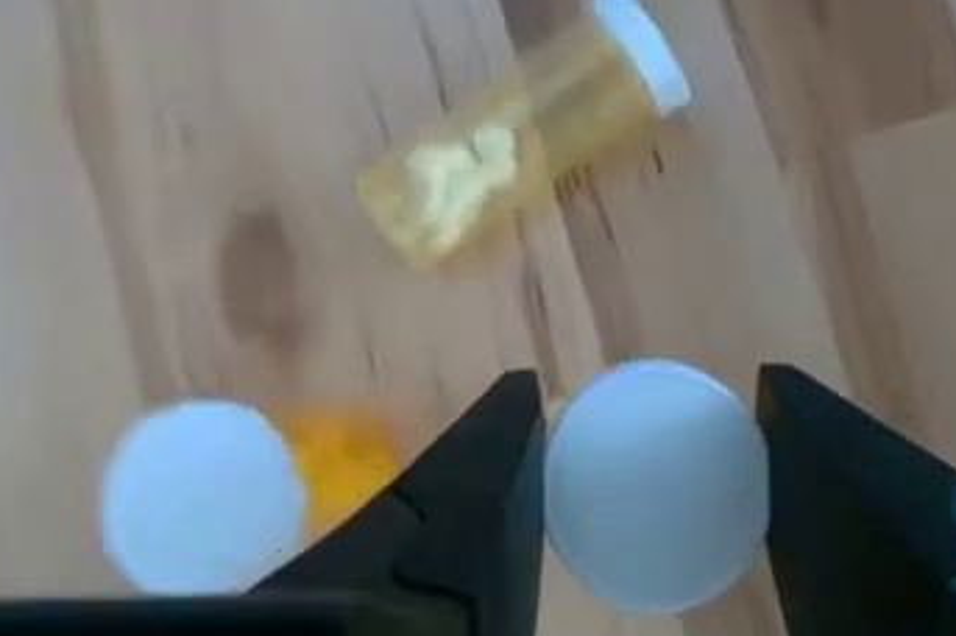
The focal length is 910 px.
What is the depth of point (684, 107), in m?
0.18
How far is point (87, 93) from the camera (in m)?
0.20
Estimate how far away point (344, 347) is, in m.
0.18
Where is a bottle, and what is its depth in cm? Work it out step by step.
Location: (595, 85)
Edges: (378, 222), (660, 34)
Size in pixels = sqrt((660 - 378)^2 + (222 - 34)^2) = 339 px
Real size: about 6.7 cm
Distance = focal length * real size / size in pixels = 910 * 6.7 / 339 = 18.0 cm
